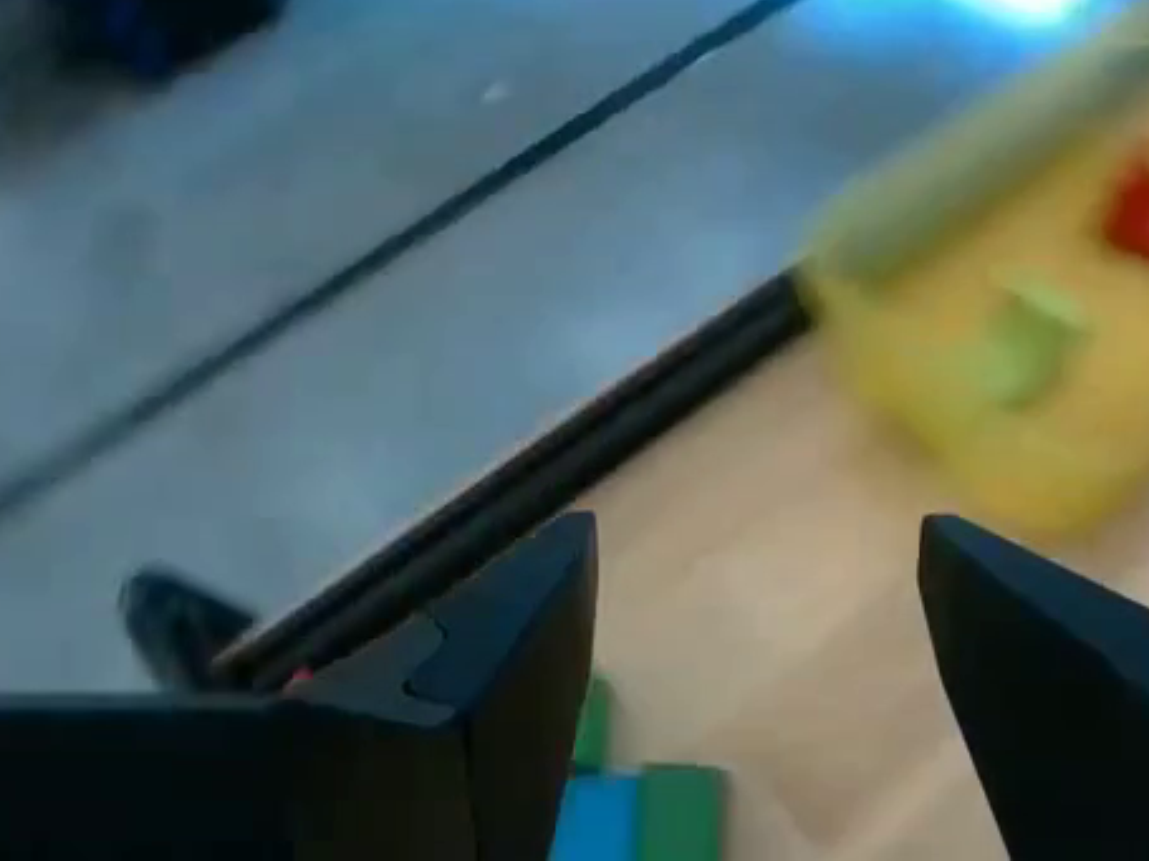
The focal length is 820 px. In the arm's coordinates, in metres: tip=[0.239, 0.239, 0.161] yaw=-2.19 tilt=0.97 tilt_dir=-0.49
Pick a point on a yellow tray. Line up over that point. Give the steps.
Yellow tray: pixel (1061, 332)
Spot straight below the gripper: (811, 793)
Gap right in the picture: about 0.103 m
Gap up in the picture: about 0.137 m
Picture right, in the arm's axes = (cos(yaw), sin(yaw)) = (cos(-2.19), sin(-2.19)) = (-0.580, -0.814)
Picture up, in the arm's axes = (-sin(yaw), cos(yaw)) = (0.814, -0.580)
Move = gap right * picture right + gap up * picture up = 0.103 * (-0.580, -0.814) + 0.137 * (0.814, -0.580) = (0.052, -0.163) m
Target = tip + move = (0.239, 0.239) + (0.052, -0.163) = (0.291, 0.076) m
Length of the move = sqrt(0.052^2 + (-0.163)^2) = 0.171 m
Lined up already (within 0.02 m)? 0.171 >= 0.02, so no
